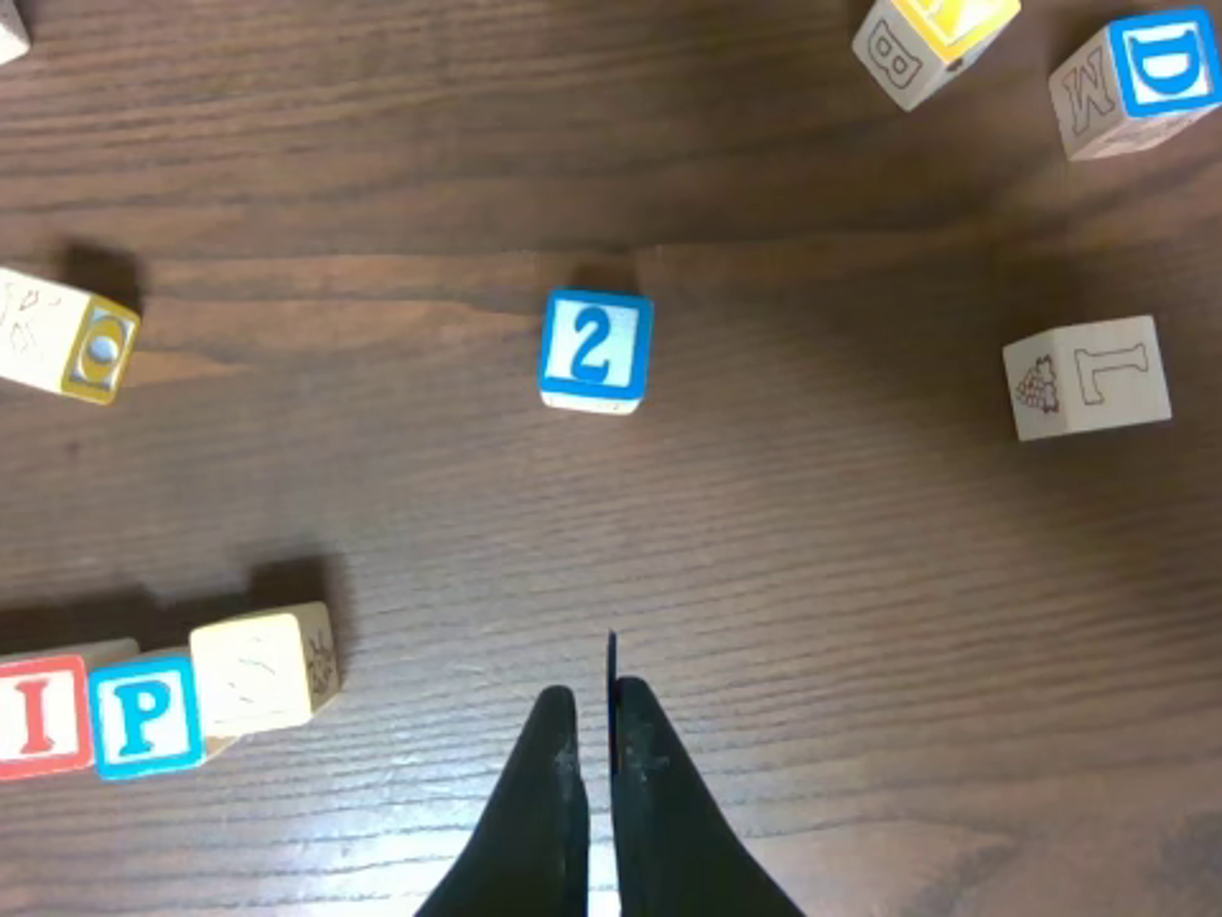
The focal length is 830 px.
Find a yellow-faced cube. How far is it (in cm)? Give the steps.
Position in the image: (263, 653)
Edges: (198, 681), (334, 660)
Size in pixels = sqrt((334 - 198)^2 + (681 - 660)^2) = 138 px
Actual size ≈ 3.6 cm
Depth = focal length * actual size / size in pixels = 830 * 3.6 / 138 = 21.7 cm
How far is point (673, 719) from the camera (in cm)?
25.4
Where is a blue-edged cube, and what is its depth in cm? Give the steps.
Position in the image: (596, 322)
Edges: (542, 346), (648, 358)
Size in pixels = sqrt((648 - 542)^2 + (358 - 346)^2) = 107 px
Actual size ≈ 3.0 cm
Depth = focal length * actual size / size in pixels = 830 * 3.0 / 107 = 23.3 cm
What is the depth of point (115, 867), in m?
0.250
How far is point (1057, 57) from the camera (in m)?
0.271
